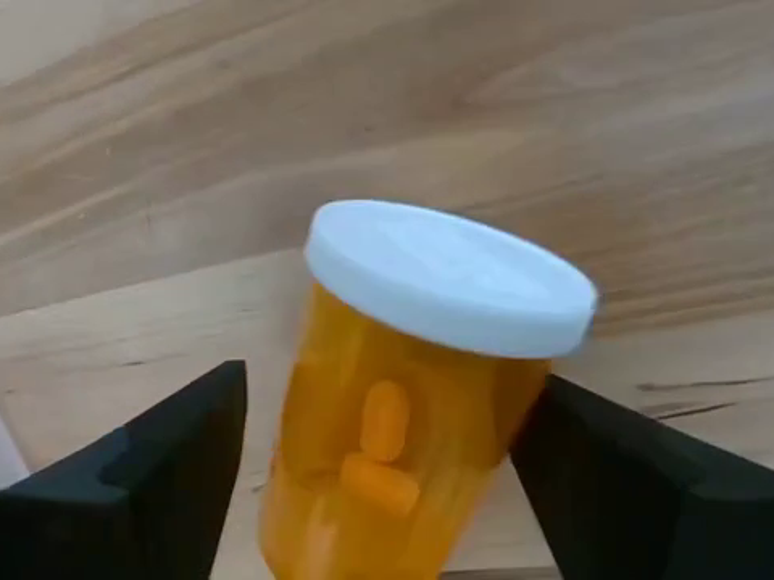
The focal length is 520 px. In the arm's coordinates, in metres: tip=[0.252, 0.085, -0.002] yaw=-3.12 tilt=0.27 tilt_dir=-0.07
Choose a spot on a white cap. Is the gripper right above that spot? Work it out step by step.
White cap: pixel (457, 282)
Where the gripper would land: (381, 380)
Gap right in the image ≈ 0.015 m
Gap up in the image ≈ 0.030 m
Image right, in the arm's axes = (cos(yaw), sin(yaw)) = (cos(-3.12), sin(-3.12)) = (-1.000, -0.022)
Image up, in the arm's axes = (-sin(yaw), cos(yaw)) = (0.022, -1.000)
Move = gap right × image right + gap up × image up = 0.015 × (-1.000, -0.022) + 0.030 × (0.022, -1.000) = (-0.014, -0.030) m
Goal = tip + move = (0.252, 0.085) + (-0.014, -0.030) = (0.238, 0.055) m
Length of the move = √((-0.014)² + (-0.030)²) = 0.033 m
Lined up (within 0.02 m)? 0.033 ≥ 0.02, so no
